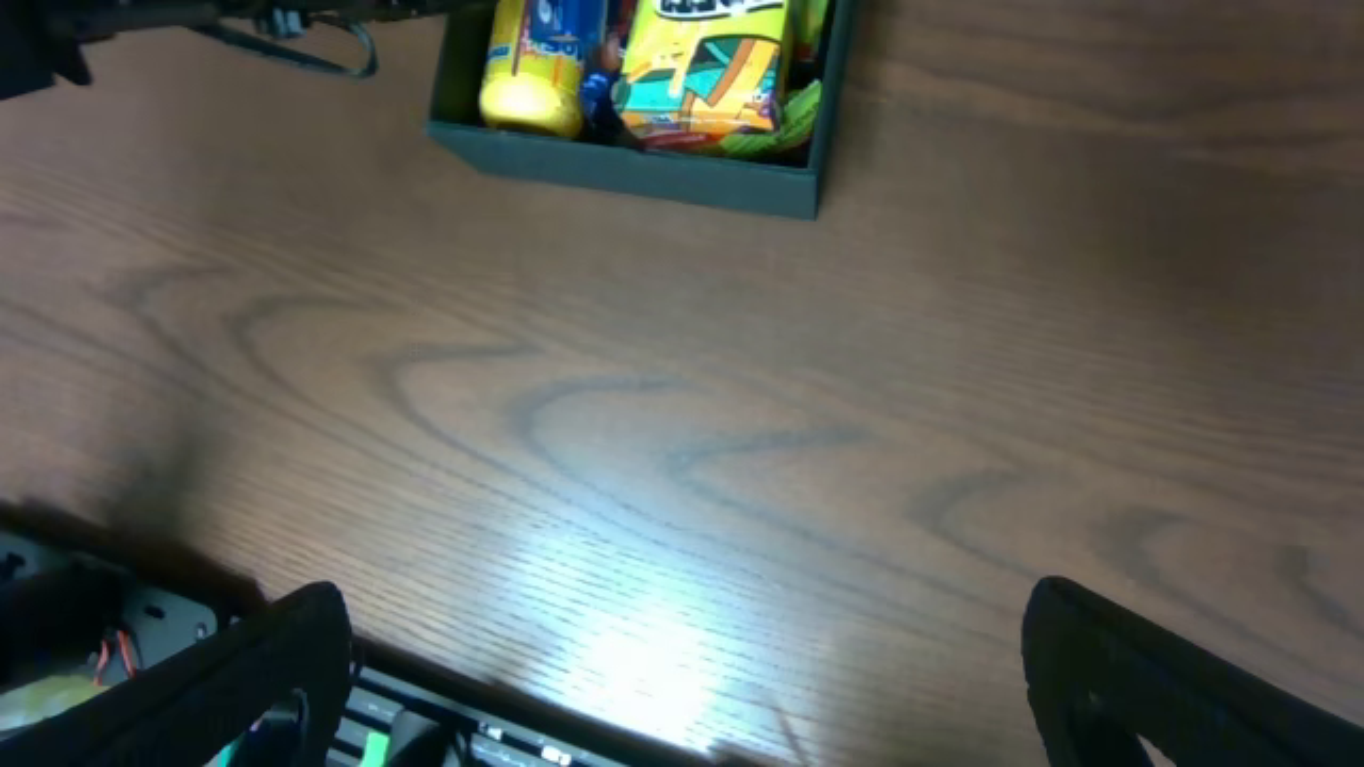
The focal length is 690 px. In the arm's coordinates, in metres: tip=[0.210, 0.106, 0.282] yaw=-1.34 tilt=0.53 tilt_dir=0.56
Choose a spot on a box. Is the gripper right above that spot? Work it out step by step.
Box: pixel (740, 184)
Going straight down, the gripper lands at: (776, 479)
Error right in the image ≈ -0.014 m
Error up in the image ≈ 0.150 m
Image right, in the arm's axes = (cos(yaw), sin(yaw)) = (cos(-1.34), sin(-1.34)) = (0.229, -0.973)
Image up, in the arm's axes = (-sin(yaw), cos(yaw)) = (0.973, 0.229)
Move = error right × image right + error up × image up = -0.014 × (0.229, -0.973) + 0.150 × (0.973, 0.229) = (0.143, 0.048) m
Goal = tip + move = (0.210, 0.106) + (0.143, 0.048) = (0.353, 0.154) m
Length of the move = √(0.143² + 0.048²) = 0.151 m
Lined up (within 0.02 m)? 0.151 ≥ 0.02, so no
